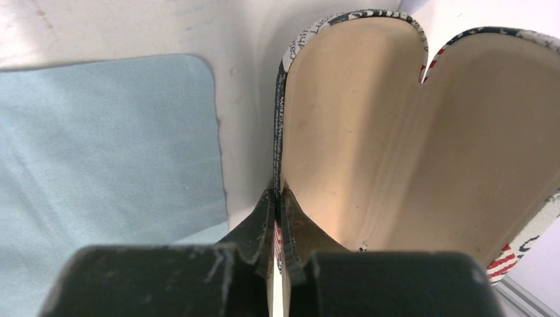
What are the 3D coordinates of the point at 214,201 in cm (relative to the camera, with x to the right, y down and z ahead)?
(-3.2, 1.9, 13.8)

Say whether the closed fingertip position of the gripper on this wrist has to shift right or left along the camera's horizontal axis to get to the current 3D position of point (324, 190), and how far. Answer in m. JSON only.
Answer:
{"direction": "right", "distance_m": 0.026}

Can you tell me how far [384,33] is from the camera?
0.113 metres

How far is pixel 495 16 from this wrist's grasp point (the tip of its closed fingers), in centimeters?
17.3

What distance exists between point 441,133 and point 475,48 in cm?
3.4

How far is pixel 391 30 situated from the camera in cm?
11.2

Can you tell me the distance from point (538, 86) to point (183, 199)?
0.136 meters

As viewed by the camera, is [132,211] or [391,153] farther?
[391,153]

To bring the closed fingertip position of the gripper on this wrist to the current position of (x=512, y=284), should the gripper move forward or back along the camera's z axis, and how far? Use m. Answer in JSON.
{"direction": "forward", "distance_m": 0.336}

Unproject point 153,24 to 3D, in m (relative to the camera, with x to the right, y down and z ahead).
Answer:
(-0.039, -0.042, 0.088)

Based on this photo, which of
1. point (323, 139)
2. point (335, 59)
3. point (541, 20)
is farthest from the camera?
point (541, 20)

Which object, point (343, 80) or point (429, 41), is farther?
point (429, 41)

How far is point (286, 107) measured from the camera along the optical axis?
113 millimetres

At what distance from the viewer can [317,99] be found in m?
0.124

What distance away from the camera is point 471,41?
105 millimetres

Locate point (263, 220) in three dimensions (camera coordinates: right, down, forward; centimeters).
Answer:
(-0.6, 2.0, 9.7)

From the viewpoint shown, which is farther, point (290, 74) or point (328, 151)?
point (328, 151)

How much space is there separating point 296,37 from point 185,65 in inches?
1.78

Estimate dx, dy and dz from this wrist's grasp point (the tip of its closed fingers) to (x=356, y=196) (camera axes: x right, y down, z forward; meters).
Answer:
(0.045, 0.002, 0.013)

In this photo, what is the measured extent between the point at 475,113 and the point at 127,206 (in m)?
0.141

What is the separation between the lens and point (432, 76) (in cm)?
12.0

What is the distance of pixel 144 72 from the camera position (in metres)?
0.094

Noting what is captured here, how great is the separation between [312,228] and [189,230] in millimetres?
74

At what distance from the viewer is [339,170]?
15.3 cm

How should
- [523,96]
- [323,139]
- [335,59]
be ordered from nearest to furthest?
[523,96] < [335,59] < [323,139]

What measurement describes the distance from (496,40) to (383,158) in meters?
0.067

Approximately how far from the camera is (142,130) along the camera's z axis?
0.338 ft
